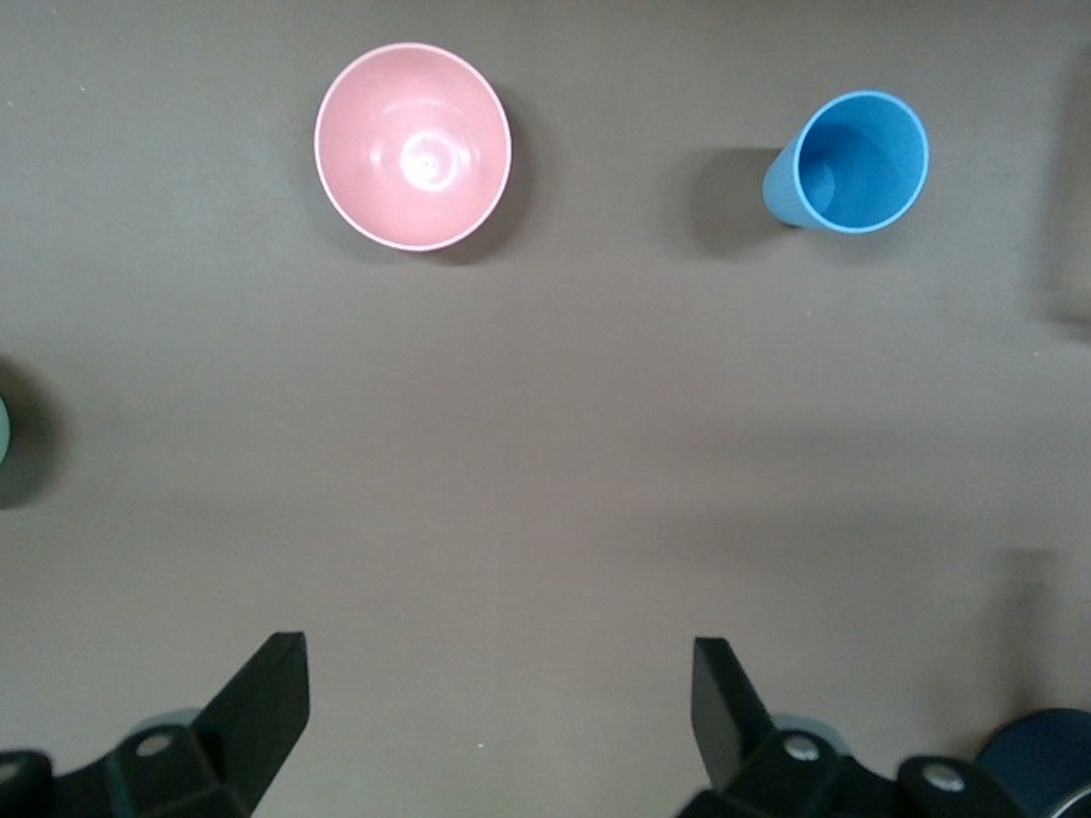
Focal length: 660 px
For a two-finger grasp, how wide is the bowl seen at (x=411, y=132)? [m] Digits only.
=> 0.136
